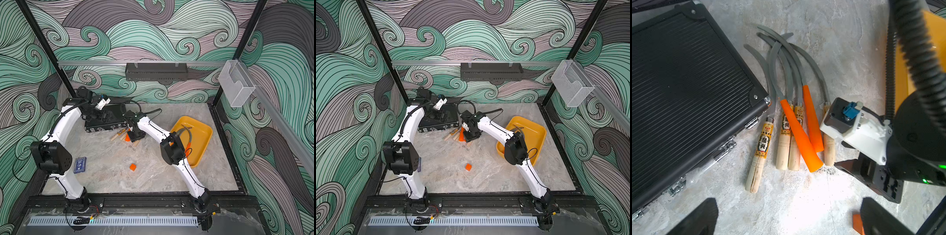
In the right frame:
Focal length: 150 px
<question>sideways + vertical offset from gripper axis to the black case at 661,96
A rough figure will do. Reply in plain English.</question>
<answer>18 cm to the left and 2 cm up to line up with the black case at 661,96.</answer>
<question>Advance the TCP 6 cm along its approach direction: would it remain short of the black case at 661,96? Write 1 for yes and 0 for no.</question>
<answer>1</answer>
